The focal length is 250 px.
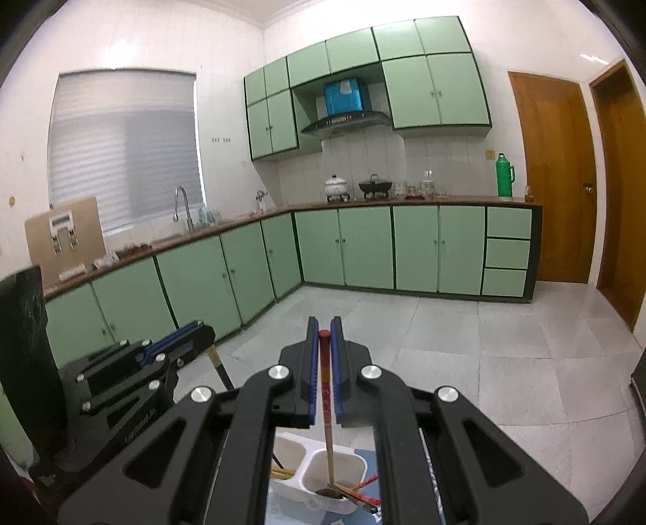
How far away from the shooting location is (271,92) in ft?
6.751

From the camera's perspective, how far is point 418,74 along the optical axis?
4.558 ft

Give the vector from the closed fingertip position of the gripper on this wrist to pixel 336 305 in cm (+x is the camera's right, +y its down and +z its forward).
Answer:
(10.5, 30.7, 187.8)

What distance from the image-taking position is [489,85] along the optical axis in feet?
4.649

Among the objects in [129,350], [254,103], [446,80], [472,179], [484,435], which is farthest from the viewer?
[254,103]

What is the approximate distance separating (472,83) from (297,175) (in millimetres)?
2124

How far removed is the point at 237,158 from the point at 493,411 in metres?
2.877

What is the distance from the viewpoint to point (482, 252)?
5.109 feet

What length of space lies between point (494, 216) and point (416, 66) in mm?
1295

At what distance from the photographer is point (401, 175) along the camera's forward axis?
2191mm

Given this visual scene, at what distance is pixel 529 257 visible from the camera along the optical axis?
135.8 centimetres

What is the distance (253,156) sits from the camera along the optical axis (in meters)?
2.439

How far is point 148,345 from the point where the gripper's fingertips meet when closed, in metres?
0.131

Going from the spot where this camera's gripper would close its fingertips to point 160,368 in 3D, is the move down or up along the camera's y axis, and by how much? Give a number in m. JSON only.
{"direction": "down", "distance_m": 0.025}

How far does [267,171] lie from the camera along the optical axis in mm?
2707

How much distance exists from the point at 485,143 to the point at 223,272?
7.954 ft

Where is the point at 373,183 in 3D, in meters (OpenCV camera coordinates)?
(0.422, -0.688, 2.015)

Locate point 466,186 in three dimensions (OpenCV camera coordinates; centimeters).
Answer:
(130.6, -70.4, 191.1)

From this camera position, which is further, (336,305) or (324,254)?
(324,254)

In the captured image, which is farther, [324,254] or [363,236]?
[324,254]

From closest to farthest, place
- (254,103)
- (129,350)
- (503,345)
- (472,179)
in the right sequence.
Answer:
(129,350)
(503,345)
(472,179)
(254,103)

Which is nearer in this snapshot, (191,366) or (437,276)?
(191,366)

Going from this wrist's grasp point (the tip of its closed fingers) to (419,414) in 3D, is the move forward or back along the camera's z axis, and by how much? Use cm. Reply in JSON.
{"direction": "back", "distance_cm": 6.8}

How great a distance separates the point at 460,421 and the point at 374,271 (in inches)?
81.20

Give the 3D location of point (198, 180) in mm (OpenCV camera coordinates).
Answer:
(-1143, -758, 1959)

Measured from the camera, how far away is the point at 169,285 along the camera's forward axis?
1.287m

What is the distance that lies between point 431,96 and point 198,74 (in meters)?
2.170
